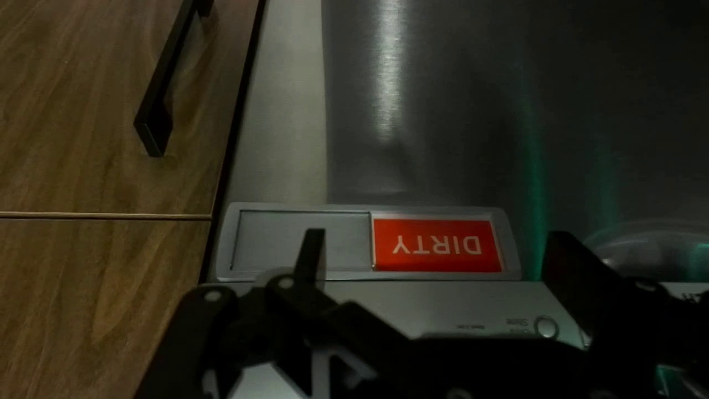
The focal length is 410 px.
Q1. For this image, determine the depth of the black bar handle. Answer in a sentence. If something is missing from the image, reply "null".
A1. Relative to the camera, the black bar handle sits at a depth of 30.4 cm.

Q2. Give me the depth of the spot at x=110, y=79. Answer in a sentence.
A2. Looking through the camera, the spot at x=110, y=79 is about 34.7 cm away.

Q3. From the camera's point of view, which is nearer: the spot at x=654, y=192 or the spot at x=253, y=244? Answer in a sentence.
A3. Of the spot at x=654, y=192 and the spot at x=253, y=244, the lower depth value goes to the spot at x=253, y=244.

